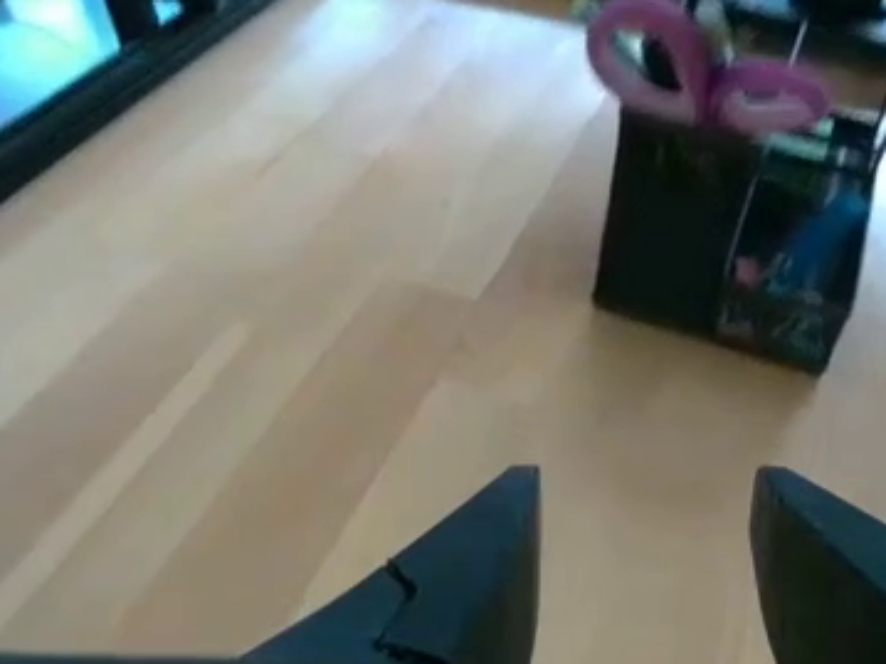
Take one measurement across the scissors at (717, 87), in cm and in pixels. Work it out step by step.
True size ≈ 7.2 cm
Edges: (589, 18), (795, 130)
Size in the image = √((795 − 589)² + (130 − 18)²) = 234 px
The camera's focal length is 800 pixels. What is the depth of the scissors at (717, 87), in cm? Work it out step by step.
Depth = focal length × true size ÷ size in the image = 800 × 7.2 ÷ 234 = 24.6 cm
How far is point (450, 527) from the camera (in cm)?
8.4
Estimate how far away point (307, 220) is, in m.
0.39
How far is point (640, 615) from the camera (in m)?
0.27
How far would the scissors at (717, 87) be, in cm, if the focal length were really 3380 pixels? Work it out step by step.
Depth = focal length × true size ÷ size in the image = 3380 × 7.2 ÷ 234 = 104.0 cm
